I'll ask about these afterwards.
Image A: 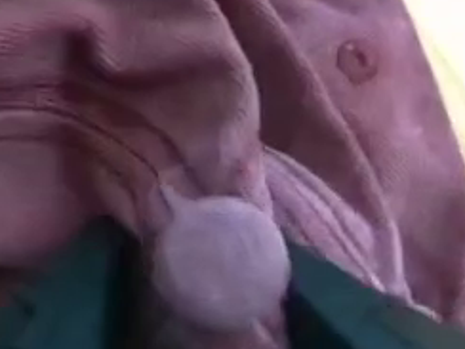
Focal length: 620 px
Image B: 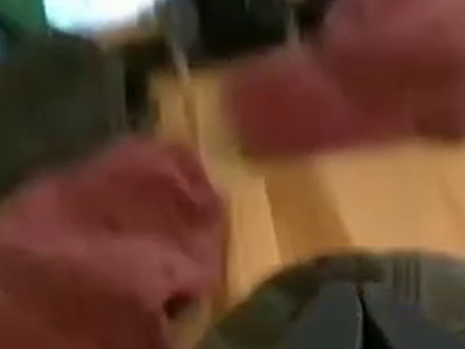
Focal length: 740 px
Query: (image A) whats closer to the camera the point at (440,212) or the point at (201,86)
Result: The point at (201,86).
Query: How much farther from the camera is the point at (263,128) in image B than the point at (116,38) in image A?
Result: 17.8 in.
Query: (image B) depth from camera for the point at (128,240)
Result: 16.1 in.
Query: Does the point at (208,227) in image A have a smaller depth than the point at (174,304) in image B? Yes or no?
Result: Yes.
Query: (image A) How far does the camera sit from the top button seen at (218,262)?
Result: 3.1 in.
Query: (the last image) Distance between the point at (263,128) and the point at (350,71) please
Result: 3.0 in.
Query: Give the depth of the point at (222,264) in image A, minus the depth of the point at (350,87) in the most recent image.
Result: -17.9 in.
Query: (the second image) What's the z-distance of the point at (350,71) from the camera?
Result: 20.9 in.
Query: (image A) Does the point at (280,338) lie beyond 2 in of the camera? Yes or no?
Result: Yes.
